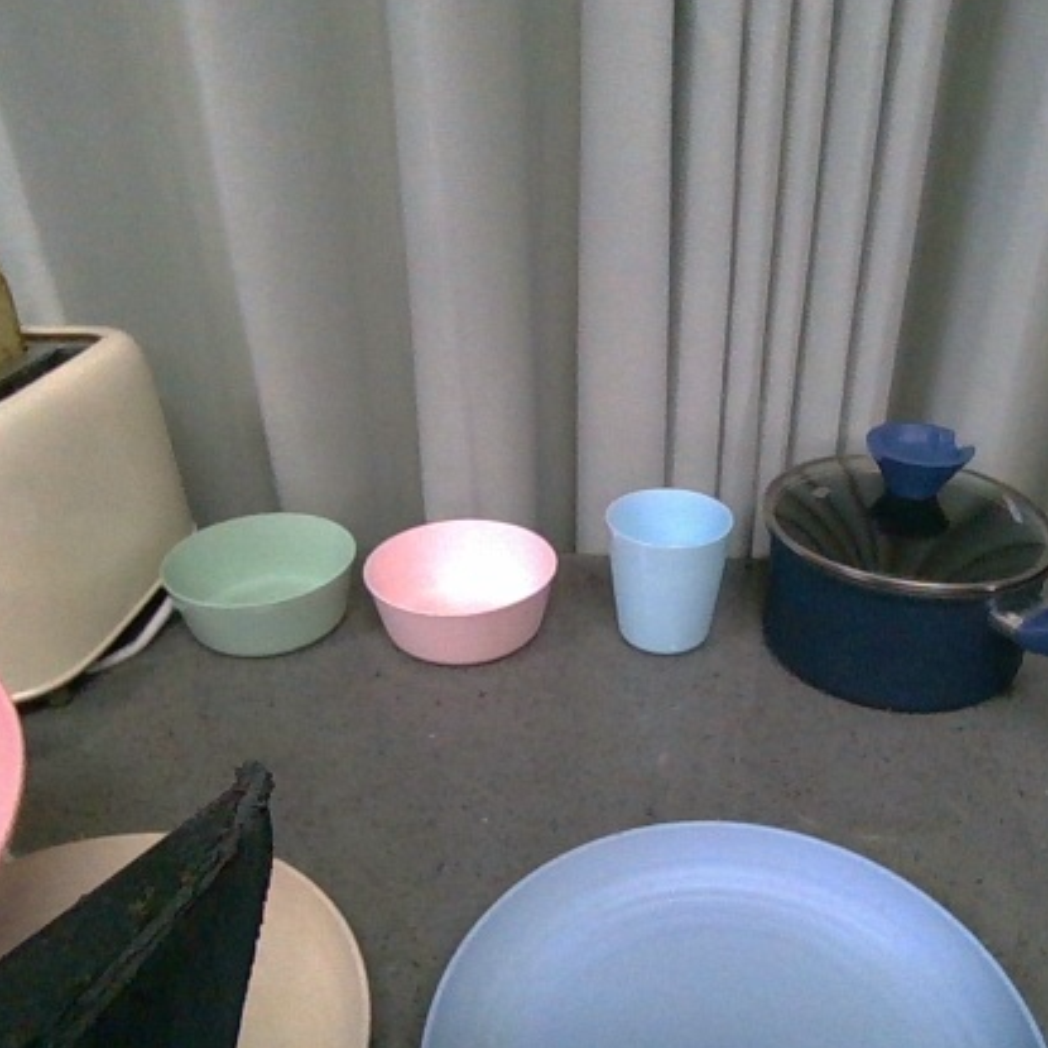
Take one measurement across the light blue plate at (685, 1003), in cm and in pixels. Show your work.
True size ~ 21.7 cm
Opposite edges: (435, 1002), (1021, 1002)
Apparent size = 1021 - 435 = 586 px
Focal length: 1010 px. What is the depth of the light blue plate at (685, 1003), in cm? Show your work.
Depth = focal length * true size / apparent size = 1010 * 21.7 / 586 = 37.4 cm
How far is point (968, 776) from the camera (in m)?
0.522
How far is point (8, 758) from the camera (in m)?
0.344
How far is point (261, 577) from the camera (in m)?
0.674
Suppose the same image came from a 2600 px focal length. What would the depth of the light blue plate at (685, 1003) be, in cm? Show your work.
Depth = focal length * true size / apparent size = 2600 * 21.7 / 586 = 96.3 cm
